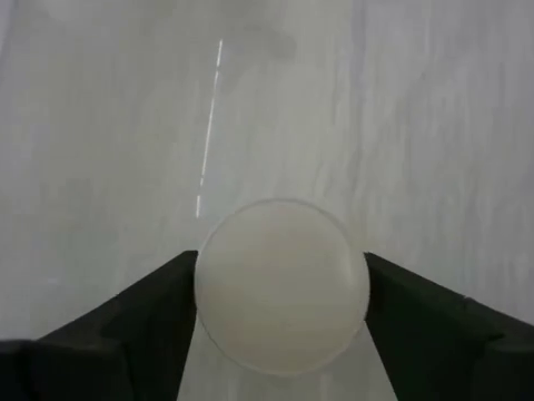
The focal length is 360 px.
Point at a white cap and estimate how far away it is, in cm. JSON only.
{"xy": [282, 283], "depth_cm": 8.7}
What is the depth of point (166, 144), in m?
0.168
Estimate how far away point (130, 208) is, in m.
0.162
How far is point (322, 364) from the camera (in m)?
0.084
